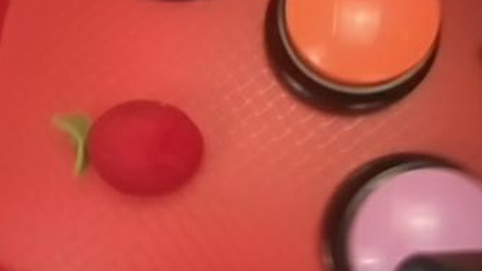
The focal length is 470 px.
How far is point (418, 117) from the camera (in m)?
0.242
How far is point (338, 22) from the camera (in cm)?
21.6
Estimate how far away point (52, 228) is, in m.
0.253
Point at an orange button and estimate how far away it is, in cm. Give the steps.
Position in the image: (361, 4)
Endpoints: (285, 12), (439, 12)
Size in the image = 439 - 285 = 154 px
Actual size ≈ 7.2 cm
Distance = focal length × actual size / size in the image = 470 × 7.2 / 154 = 22.0 cm
